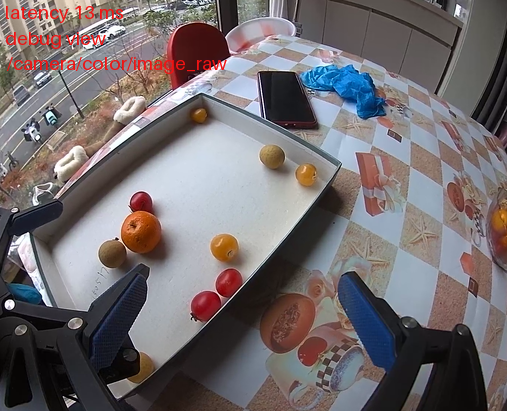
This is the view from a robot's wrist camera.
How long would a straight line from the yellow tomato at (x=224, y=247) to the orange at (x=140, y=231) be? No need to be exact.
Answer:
70 mm
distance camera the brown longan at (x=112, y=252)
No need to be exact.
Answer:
166 mm
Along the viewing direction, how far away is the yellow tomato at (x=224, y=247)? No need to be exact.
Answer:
177 mm
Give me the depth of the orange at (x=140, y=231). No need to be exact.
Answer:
170 mm
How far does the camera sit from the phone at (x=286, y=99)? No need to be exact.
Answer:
312 mm
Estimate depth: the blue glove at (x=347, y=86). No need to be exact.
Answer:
318 mm
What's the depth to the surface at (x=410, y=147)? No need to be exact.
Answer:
278 mm
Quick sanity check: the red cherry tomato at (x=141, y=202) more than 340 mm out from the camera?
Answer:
no
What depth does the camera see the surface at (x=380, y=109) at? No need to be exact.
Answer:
323 mm
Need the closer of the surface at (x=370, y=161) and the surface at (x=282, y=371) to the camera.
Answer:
the surface at (x=282, y=371)
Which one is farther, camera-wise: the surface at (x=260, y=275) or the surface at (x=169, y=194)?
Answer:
the surface at (x=169, y=194)
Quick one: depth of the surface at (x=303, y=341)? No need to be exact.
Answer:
157 mm
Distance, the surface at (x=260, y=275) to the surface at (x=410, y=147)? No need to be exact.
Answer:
289 mm
